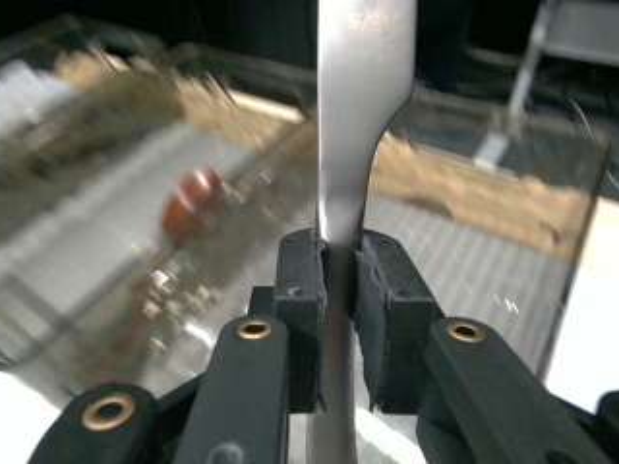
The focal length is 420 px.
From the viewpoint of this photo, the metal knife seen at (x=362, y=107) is 89 millimetres away.
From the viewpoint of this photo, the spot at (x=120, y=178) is 357 millimetres away.
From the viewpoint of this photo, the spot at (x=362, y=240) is 97 millimetres away.
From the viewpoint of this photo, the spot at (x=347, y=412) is 92 millimetres away.
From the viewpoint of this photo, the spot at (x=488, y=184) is 305 millimetres away.
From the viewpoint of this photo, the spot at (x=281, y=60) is 1394 millimetres away.
